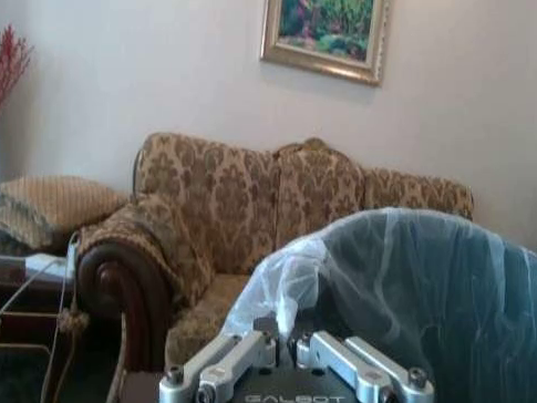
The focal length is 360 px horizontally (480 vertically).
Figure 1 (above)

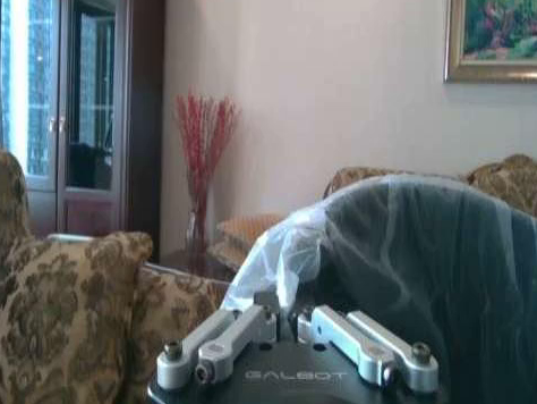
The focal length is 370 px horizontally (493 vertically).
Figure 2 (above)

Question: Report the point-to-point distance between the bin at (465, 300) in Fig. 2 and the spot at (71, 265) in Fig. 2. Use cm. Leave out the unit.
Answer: 95

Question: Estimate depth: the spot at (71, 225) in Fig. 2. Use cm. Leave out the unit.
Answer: 219

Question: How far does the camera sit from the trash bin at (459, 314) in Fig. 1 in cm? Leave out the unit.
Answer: 29

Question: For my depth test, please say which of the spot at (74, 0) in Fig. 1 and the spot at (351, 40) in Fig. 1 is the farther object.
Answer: spot at (351, 40) in Fig. 1

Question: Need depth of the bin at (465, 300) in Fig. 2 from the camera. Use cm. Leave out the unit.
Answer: 26

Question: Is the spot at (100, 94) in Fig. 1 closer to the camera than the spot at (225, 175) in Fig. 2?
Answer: Yes.

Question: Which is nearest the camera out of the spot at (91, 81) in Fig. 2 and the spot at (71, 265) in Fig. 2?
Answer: spot at (71, 265) in Fig. 2

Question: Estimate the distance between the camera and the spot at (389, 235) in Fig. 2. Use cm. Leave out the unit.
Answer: 25

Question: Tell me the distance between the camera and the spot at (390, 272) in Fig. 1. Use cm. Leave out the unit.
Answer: 28

